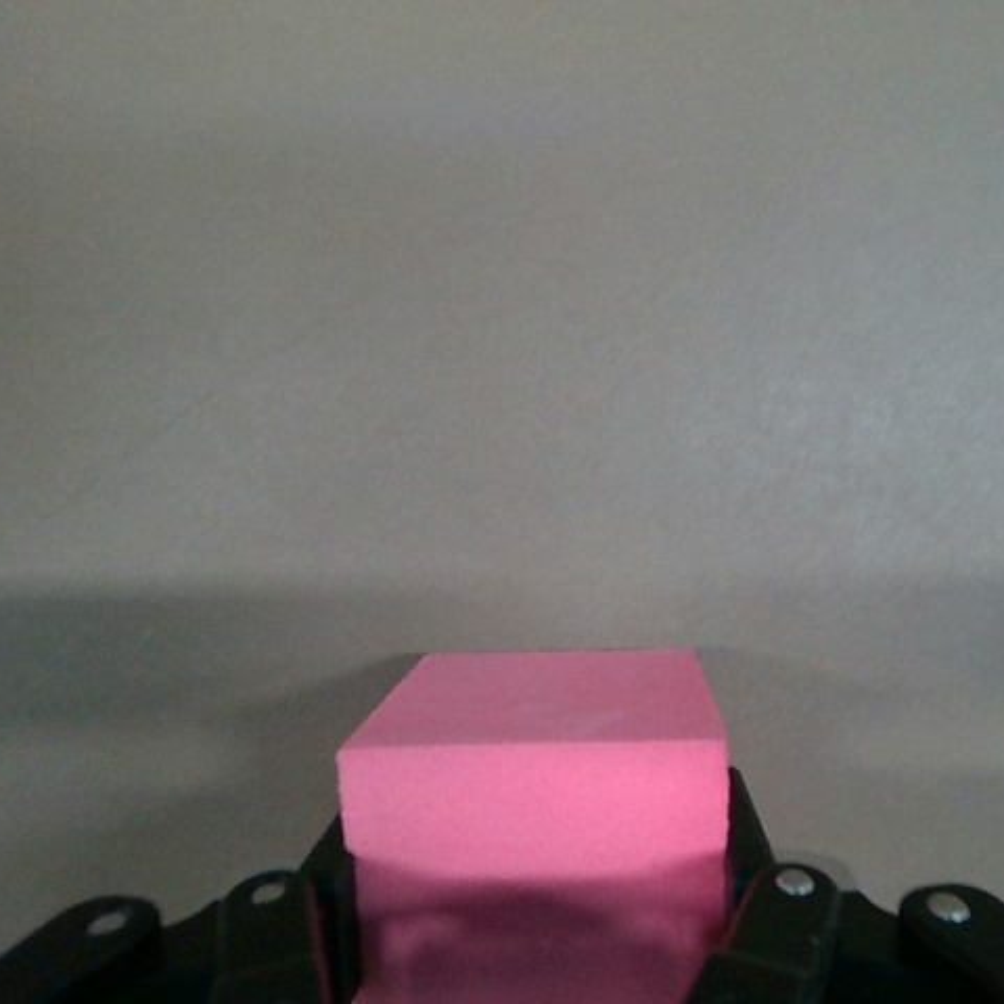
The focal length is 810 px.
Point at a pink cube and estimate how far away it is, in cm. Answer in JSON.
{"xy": [534, 795], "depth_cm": 11.6}
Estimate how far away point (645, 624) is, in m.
0.198
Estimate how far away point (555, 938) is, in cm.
11.7
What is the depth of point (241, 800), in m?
0.192
